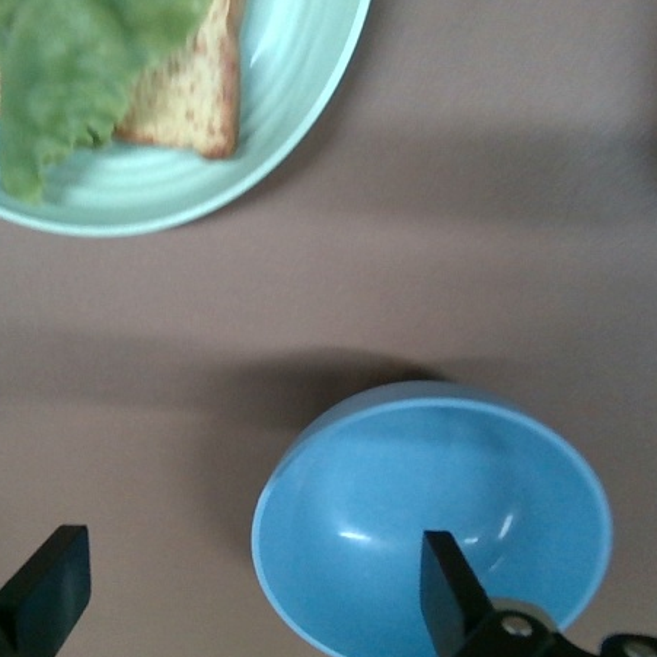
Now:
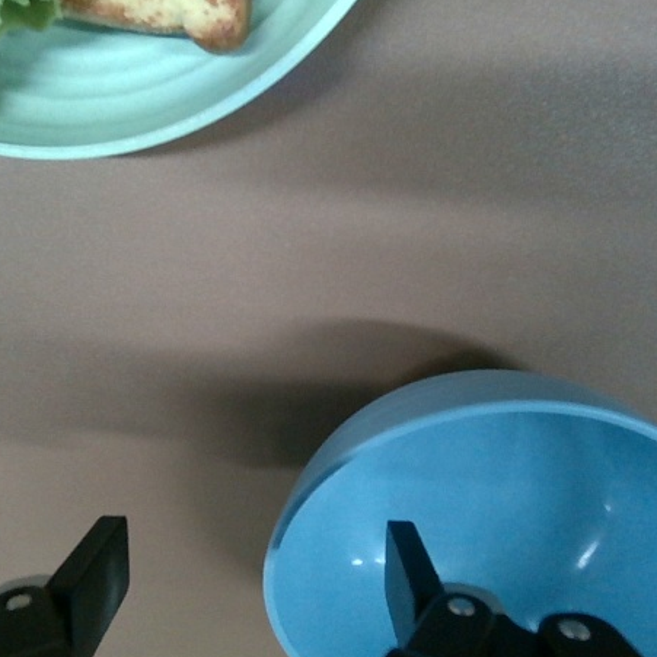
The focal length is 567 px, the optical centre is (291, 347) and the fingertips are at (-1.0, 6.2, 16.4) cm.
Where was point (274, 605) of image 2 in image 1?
[261, 563]
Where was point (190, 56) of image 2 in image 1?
[197, 161]
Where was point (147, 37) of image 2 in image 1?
[168, 149]
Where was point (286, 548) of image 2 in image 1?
[270, 517]
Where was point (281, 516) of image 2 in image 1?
[267, 485]
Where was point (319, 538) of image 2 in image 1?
[297, 510]
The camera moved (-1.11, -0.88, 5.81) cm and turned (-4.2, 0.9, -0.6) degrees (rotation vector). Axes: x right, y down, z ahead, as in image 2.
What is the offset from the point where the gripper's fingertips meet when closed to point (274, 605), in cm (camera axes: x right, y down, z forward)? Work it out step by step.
Same point in image 1: (261, 563)
Lens distortion: small
Without the rotation = (261, 563) rotated by (4.2, -0.9, 0.6) degrees = (251, 516)
Shift in y = 516 − 605 = -89 px
Pixels from centre = 516 − 347 = 169 px
Depth = (focal length × move down − pixels from centre × move ahead) / shift = (567 × (-0.88) − 169 × 5.81) / (-89) = (-498.96 − 981.89) / (-89) = -1480.85 / (-89) = 16.6 cm
Right of the camera = (x − centre x) × depth / focal length = (274 − 291) × 16.6 / 567 = -0.5 cm
Down from the camera = (y − centre y) × depth / focal length = (605 − 347) × 16.6 / 567 = 7.6 cm
From the fingertips = (right, down, depth) − fingertips = (-0.5, 7.6, 16.6) − (-1.0, 6.2, 16.4) = (0.5, 1.4, 0.2) cm
Is that point where the fingertips would close? maybe
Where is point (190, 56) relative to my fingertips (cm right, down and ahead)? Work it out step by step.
Same point in image 1: (197, 161)
Lens distortion: small
Without the rotation = (197, 161) rotated by (4.2, -0.9, 0.6) degrees = (187, 112)
Shift in y = 112 − 56 = 56 px
Pixels from centre = 112 − 347 = -235 px
Depth = (focal length × move down − pixels from centre × move ahead) / shift = (567 × (-0.88) − (-235) × 5.81) / 56 = (-498.96 − (-1365.35)) / 56 = 866.39 / 56 = 15.5 cm
Right of the camera = (x − centre x) × depth / focal length = (190 − 291) × 15.5 / 567 = -2.8 cm
Down from the camera = (y − centre y) × depth / focal length = (56 − 347) × 15.5 / 567 = -8.0 cm
From the fingertips = (right, down, depth) − fingertips = (-2.8, -8.0, 15.5) − (-1.0, 6.2, 16.4) = (-1.8, -14.2, -0.9) cm
Is that point where the fingertips would close? no
